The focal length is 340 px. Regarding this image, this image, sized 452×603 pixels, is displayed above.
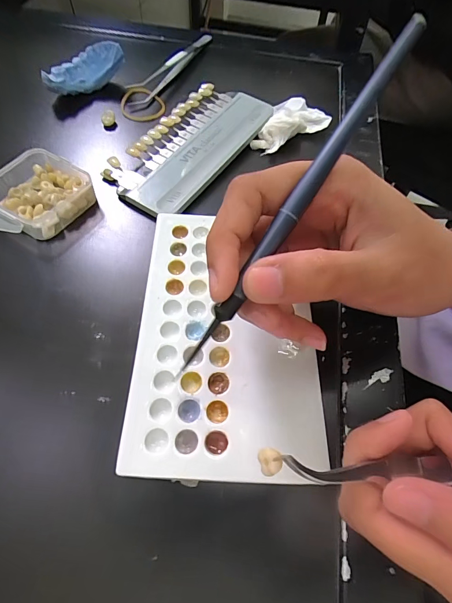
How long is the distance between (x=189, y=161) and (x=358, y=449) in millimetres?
217

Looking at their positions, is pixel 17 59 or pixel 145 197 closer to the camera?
pixel 145 197

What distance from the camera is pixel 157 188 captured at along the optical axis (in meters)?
0.24

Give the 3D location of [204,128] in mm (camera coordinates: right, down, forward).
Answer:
(-17, -137, 270)

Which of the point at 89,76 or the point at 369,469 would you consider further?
the point at 89,76

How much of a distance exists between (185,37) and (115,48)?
0.11m

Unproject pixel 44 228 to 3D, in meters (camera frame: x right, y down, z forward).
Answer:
(-0.116, -0.047, 0.217)

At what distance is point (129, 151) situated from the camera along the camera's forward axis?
25.3 cm

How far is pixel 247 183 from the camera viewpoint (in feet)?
0.41

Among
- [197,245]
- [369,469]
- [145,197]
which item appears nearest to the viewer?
[369,469]

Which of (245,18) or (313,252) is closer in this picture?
(313,252)

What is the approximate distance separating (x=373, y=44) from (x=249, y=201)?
701mm

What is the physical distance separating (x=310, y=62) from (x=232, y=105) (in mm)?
134

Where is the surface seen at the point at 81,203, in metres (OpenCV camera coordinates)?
(-0.097, -0.066, 0.229)

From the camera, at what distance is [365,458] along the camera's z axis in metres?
0.12

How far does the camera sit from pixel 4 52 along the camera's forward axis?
1.576 ft

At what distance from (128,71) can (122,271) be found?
1.017ft

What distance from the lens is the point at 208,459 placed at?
15.1 cm

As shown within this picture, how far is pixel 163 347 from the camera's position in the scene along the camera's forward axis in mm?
177

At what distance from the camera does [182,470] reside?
14.8 centimetres

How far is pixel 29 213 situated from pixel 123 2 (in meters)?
0.33

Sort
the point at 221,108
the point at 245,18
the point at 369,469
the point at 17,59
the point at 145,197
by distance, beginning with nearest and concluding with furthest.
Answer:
the point at 369,469, the point at 145,197, the point at 221,108, the point at 245,18, the point at 17,59

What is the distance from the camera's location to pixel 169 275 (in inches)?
7.80
